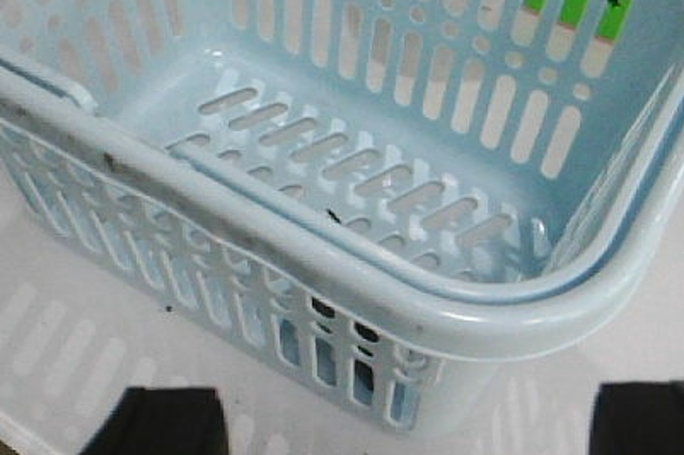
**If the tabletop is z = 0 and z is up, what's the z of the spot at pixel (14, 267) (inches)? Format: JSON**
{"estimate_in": 0.0}

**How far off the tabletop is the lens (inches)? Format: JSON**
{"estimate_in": 15.4}

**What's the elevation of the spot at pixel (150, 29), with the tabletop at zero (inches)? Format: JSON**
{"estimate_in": 1.6}

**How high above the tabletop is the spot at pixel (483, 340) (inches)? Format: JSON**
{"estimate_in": 7.1}

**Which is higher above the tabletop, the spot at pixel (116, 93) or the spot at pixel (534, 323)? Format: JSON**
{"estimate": "spot at pixel (534, 323)"}

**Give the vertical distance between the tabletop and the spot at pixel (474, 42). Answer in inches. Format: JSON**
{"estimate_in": 3.7}

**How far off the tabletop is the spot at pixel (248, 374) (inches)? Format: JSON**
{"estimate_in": 0.0}

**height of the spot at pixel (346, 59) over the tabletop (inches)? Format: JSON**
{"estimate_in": 1.3}

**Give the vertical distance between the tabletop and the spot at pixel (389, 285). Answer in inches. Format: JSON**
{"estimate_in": 7.4}

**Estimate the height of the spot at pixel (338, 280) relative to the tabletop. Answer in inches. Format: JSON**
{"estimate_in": 7.2}

